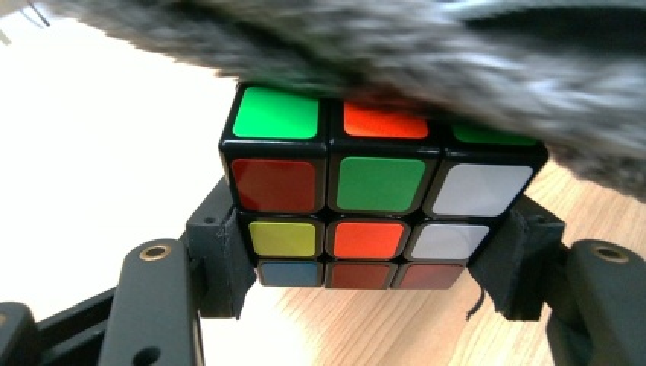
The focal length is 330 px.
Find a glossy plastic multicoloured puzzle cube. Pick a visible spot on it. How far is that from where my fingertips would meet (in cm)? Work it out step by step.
Where the fingertips would meet: at (350, 204), depth ≈ 11.4 cm
Glossy plastic multicoloured puzzle cube: at (375, 192), depth ≈ 7.4 cm
Forward = object depth - fingertip depth = 7.4 - 11.4 = -4.0 cm
Right of the fingertips ≈ 0.2 cm
Down from the fingertips ≈ -0.5 cm
Distance = √(forward² + right² + down²) = √((-4.0)² + 0.2² + (-0.5)²) = 4.0 cm
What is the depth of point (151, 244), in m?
0.07
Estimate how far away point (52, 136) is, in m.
0.25
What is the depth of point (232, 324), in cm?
16.2
